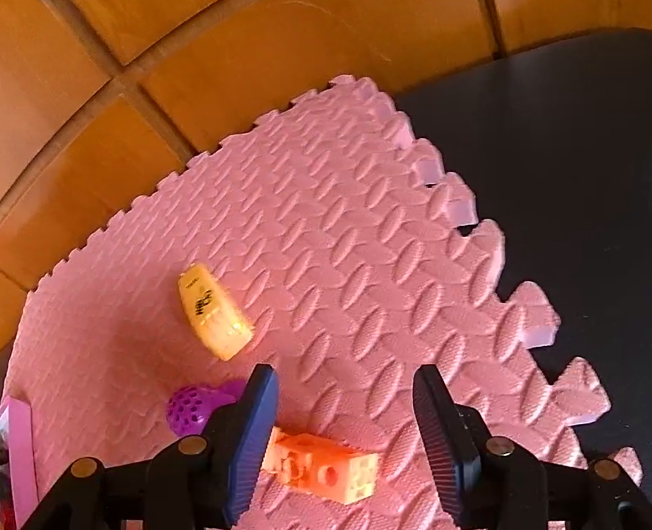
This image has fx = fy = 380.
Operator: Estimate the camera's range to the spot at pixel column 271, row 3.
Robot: 30.3 centimeters
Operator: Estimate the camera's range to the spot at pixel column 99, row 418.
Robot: 24.2 centimeters
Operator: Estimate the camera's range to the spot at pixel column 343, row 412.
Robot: 17.1 centimeters
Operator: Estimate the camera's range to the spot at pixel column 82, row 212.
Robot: 41.9 centimeters
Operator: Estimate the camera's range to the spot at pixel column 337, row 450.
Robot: 13.6 centimeters
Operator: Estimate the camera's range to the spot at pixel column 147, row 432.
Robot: 21.4 centimeters
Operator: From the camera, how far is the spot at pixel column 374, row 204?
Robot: 24.0 centimeters
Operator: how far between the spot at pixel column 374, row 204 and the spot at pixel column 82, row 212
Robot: 39.8 centimeters
